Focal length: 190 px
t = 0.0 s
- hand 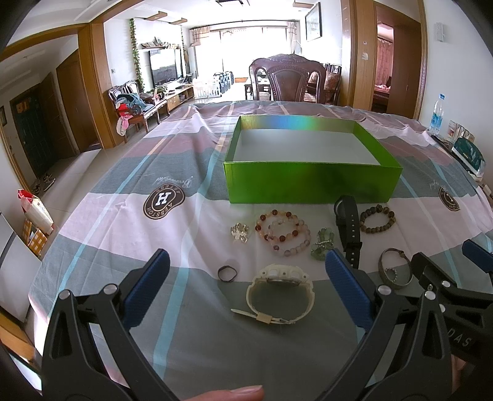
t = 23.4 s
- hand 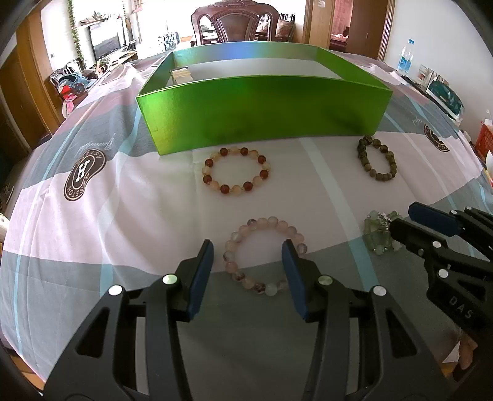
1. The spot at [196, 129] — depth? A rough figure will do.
166 mm
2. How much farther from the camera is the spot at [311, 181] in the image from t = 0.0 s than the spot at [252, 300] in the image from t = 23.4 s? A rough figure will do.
139 mm
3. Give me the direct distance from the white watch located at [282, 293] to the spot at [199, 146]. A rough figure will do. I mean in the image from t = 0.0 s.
378 mm
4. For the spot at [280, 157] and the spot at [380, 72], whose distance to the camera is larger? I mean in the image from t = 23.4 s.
the spot at [380, 72]
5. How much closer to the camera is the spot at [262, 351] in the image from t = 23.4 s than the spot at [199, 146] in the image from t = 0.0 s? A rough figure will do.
355 mm
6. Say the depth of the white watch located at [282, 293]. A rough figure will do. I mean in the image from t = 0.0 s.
181 mm
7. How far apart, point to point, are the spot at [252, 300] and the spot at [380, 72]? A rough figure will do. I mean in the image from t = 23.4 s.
784 mm
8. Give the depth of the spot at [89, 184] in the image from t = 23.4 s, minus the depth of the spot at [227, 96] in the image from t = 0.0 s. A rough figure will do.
-3943 mm
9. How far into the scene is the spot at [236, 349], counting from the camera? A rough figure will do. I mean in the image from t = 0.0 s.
136 mm
